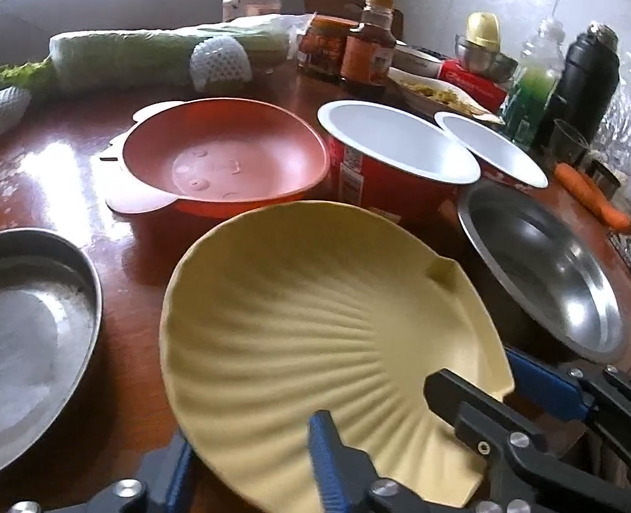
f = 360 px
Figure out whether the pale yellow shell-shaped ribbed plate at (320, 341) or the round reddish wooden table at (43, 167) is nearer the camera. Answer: the pale yellow shell-shaped ribbed plate
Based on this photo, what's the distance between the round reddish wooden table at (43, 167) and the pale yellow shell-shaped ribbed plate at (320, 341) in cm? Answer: 25.7 cm
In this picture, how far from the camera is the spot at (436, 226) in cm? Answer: 24.8 cm
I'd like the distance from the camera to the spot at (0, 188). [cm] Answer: 19.8 cm
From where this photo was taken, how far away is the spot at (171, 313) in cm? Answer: 11.8 cm
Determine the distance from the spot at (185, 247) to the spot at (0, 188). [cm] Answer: 18.7 cm
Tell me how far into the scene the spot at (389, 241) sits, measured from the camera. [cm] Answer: 18.5 cm
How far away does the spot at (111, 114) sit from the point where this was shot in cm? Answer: 29.8 cm
